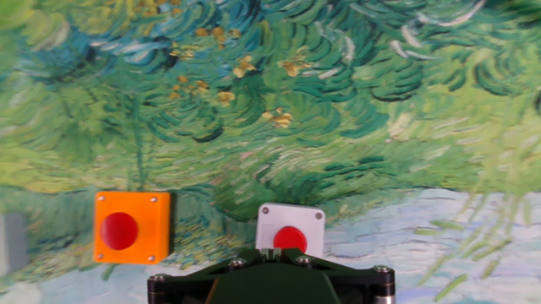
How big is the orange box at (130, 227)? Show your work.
True span ≈ 8.1 cm
Opposite edges: (94, 227), (169, 228)
Span in the image = √((169 - 94)² + (228 - 227)²) = 75 px
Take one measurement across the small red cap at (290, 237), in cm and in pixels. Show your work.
True span ≈ 3.3 cm
Opposite edges: (274, 235), (306, 240)
Span in the image = √((306 - 274)² + (240 - 235)²) = 32 px
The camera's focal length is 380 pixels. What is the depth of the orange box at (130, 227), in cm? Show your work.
Distance from the camera = focal length · true span / span in the image = 380 · 8.1 / 75 = 41.0 cm
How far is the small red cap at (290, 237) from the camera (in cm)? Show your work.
Distance from the camera = focal length · true span / span in the image = 380 · 3.3 / 32 = 39.2 cm
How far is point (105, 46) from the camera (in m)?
0.504
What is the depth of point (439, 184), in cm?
47.7
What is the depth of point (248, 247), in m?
0.483
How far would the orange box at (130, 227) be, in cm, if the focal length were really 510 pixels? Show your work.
Distance from the camera = focal length · true span / span in the image = 510 · 8.1 / 75 = 55.1 cm
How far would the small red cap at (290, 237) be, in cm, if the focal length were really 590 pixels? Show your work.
Distance from the camera = focal length · true span / span in the image = 590 · 3.3 / 32 = 60.8 cm
